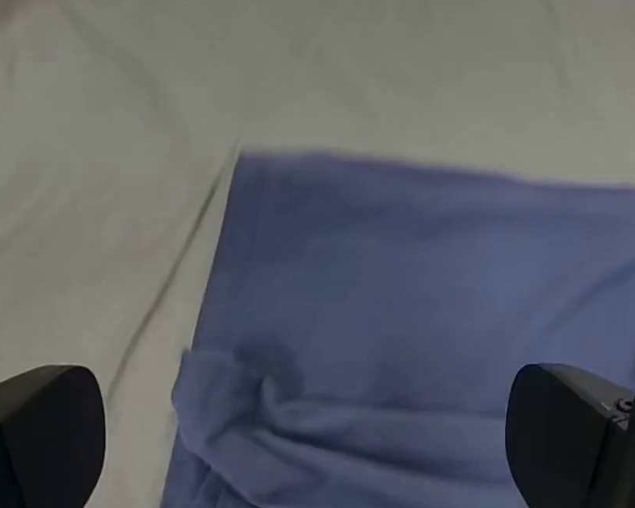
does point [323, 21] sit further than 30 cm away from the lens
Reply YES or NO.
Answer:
YES.
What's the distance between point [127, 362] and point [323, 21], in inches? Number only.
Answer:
15.5
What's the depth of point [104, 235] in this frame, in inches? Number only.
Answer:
10.2
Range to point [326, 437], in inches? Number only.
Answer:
8.4
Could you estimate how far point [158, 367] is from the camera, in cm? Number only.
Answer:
22.2
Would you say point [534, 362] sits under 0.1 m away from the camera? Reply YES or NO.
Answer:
NO.
